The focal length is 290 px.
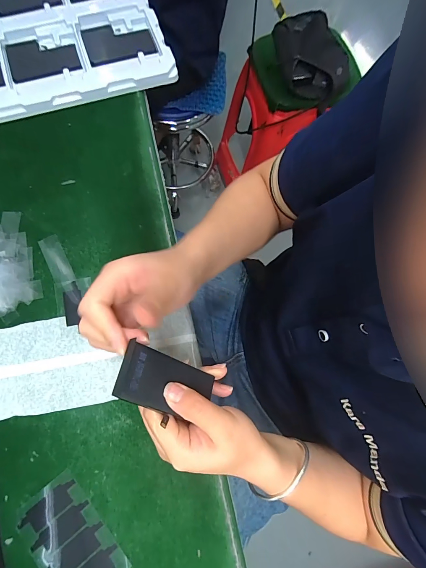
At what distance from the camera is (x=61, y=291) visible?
0.283 m

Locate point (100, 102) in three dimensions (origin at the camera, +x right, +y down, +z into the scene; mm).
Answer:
(-149, -226, 386)

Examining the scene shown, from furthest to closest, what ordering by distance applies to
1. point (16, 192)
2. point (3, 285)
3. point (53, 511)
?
1. point (16, 192)
2. point (3, 285)
3. point (53, 511)

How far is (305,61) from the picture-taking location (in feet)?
2.828

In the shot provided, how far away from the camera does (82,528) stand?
0.202 m

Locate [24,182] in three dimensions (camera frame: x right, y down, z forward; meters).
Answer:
(-0.223, -0.114, 0.325)

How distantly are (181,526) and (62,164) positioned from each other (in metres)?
0.401

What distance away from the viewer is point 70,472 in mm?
219

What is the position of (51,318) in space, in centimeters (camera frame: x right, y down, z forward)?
(-16.7, 3.7, 27.0)

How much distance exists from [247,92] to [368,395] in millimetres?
957

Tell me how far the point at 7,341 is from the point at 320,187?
33.1 cm

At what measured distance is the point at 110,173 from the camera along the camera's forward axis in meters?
0.345

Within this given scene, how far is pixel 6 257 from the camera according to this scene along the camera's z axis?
28.6 centimetres

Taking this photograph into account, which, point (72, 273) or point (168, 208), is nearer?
point (72, 273)

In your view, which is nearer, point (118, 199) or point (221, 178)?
point (118, 199)

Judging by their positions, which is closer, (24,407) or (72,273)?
(24,407)

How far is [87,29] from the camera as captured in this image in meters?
0.422

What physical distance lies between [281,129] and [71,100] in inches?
27.01

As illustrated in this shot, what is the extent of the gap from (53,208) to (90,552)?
340mm

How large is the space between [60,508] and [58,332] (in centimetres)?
15.8

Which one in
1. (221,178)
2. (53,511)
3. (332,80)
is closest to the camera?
(53,511)

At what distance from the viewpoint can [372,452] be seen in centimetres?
23.4

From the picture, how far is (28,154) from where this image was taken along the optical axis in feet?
1.115
